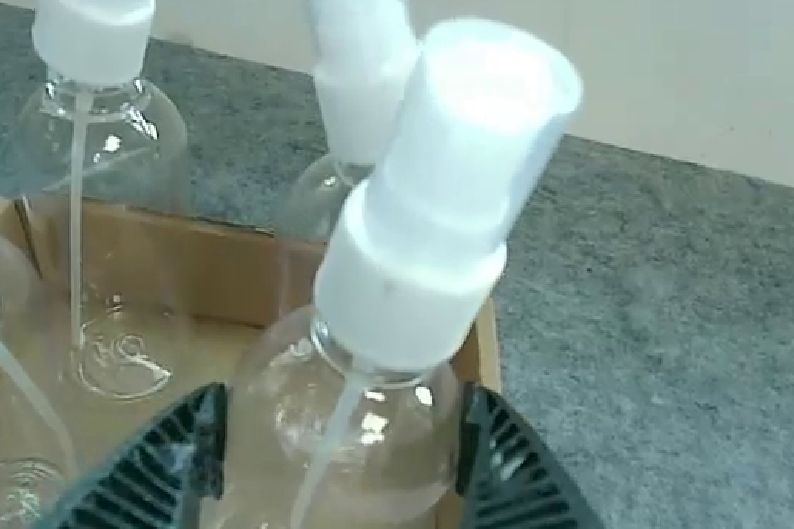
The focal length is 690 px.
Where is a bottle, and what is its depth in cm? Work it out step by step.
Position in the image: (100, 134)
Endpoints: (19, 154), (186, 148)
Apparent size = √((186 − 19)² + (154 − 148)²) = 167 px
Physical size ≈ 3.8 cm
Distance = focal length × physical size ÷ apparent size = 690 × 3.8 ÷ 167 = 15.7 cm
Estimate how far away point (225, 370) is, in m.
0.223
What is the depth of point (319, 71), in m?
0.127
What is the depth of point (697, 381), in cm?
24.4
